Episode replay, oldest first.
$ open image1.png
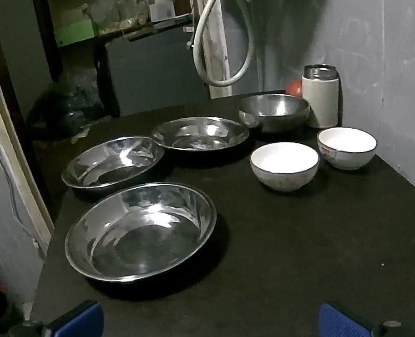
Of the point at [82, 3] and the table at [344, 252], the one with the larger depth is the point at [82, 3].
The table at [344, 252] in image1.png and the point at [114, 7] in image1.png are 2146 millimeters apart.
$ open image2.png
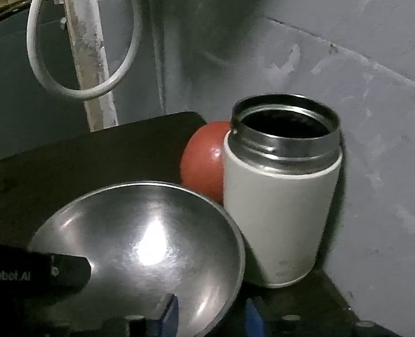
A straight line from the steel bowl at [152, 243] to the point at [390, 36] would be 171 millimeters long.
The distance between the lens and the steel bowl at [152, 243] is 197 millimeters.
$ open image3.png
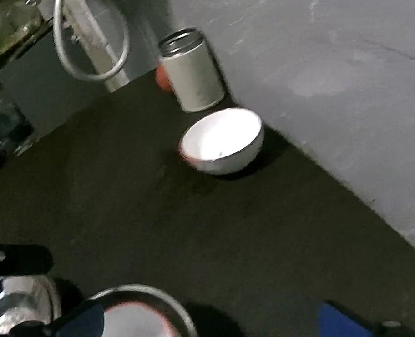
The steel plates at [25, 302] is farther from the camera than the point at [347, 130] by 46 millimeters.
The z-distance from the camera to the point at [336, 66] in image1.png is 565 millimeters.
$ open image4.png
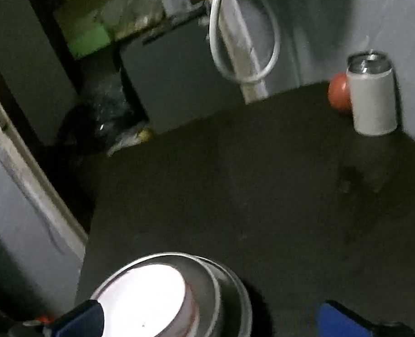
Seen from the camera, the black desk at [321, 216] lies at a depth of 347 millimeters.
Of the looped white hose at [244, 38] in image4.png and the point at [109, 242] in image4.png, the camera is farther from the looped white hose at [244, 38] in image4.png.
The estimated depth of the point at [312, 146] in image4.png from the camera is 467 millimeters.
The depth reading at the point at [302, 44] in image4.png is 743 millimeters.
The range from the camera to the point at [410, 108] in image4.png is 398 millimeters.
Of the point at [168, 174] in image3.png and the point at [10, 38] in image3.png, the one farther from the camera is the point at [10, 38] in image3.png.
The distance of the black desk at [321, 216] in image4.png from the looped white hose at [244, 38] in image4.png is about 649 millimeters.
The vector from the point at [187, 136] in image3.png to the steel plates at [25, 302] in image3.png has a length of 251 millimeters.
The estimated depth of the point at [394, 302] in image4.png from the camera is 230 millimeters.
